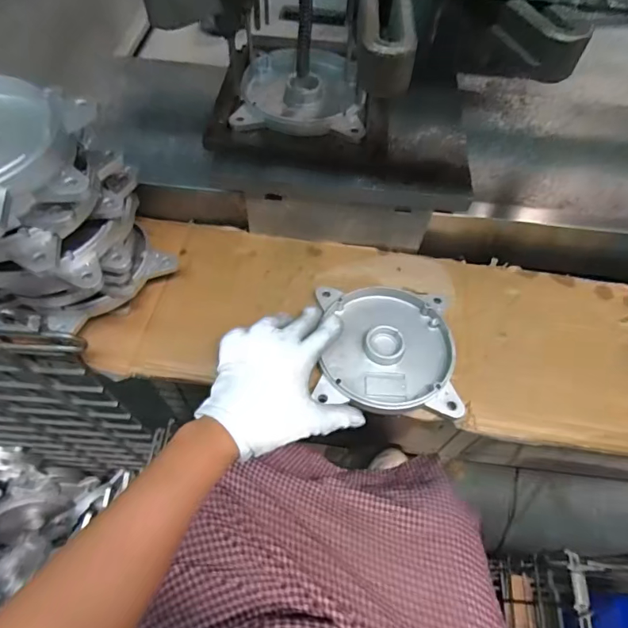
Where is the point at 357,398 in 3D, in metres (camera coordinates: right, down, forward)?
(0.041, 0.081, 0.428)

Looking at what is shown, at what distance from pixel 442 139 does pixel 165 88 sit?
1.295ft

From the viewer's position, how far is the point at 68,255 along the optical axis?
0.373 m

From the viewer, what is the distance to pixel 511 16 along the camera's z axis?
266mm

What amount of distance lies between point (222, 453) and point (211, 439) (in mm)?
15

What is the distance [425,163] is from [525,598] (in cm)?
80.4

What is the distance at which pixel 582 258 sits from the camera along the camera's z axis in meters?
0.569

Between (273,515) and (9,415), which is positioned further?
(9,415)

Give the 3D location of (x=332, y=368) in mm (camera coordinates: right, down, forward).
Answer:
(19, 54, 447)

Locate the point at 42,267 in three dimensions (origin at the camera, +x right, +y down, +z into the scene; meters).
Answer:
(-0.201, -0.034, 0.331)

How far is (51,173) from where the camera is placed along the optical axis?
1.042 feet

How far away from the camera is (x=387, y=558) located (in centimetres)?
50.8

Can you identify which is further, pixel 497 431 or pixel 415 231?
pixel 415 231

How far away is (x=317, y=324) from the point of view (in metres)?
0.458

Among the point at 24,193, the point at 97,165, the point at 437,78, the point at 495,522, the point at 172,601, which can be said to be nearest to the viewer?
the point at 24,193

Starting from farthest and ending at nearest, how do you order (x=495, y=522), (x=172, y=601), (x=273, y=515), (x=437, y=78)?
(x=495, y=522) → (x=437, y=78) → (x=273, y=515) → (x=172, y=601)

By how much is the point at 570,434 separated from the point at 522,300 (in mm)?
155

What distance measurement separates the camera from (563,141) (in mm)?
598

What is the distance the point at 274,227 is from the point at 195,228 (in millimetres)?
102

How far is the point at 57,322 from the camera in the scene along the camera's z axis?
44.1cm

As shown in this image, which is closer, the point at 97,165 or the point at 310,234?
the point at 97,165

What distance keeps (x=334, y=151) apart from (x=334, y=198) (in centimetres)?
4.8

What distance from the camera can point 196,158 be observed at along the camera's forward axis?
0.561m
